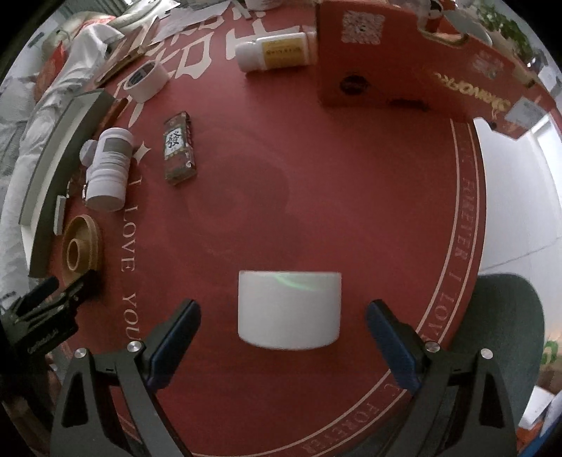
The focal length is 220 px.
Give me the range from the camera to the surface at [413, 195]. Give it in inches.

4.9

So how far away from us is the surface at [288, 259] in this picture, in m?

0.129

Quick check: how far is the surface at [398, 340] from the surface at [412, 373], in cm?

1.8

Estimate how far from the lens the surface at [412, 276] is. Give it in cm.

11.7

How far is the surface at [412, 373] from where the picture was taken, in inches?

2.2

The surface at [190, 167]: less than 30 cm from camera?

yes

